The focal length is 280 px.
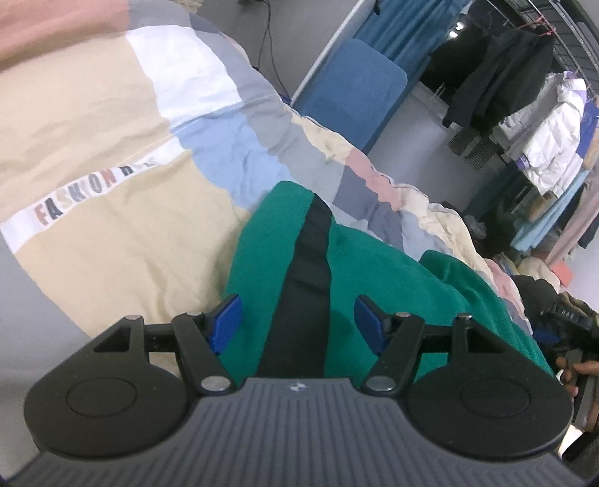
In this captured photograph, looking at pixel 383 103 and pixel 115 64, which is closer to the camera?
pixel 115 64

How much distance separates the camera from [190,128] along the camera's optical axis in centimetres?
36.0

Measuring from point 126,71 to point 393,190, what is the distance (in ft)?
2.267

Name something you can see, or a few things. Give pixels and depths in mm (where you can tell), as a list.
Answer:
- patchwork quilt (112, 157): 244 mm
- green garment (374, 270)

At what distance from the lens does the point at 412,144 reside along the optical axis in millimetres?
2237

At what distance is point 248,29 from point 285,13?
0.651 ft

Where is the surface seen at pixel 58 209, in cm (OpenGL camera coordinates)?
(-20.5, 2.2, -17.3)

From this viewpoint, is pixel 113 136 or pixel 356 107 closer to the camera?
pixel 113 136

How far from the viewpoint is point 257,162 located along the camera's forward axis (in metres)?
0.449

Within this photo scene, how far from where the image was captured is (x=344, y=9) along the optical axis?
3.249 ft

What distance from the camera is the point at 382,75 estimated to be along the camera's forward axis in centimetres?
118.3

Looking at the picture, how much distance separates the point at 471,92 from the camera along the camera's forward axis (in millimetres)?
1093

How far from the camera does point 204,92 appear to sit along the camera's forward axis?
1.284 feet

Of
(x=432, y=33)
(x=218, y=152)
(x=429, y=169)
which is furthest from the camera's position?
(x=429, y=169)

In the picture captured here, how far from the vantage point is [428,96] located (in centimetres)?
191.1

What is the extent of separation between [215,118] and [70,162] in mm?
255

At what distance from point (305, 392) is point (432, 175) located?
2.645 meters

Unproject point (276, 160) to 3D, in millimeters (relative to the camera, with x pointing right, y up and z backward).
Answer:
(-41, 135, -487)
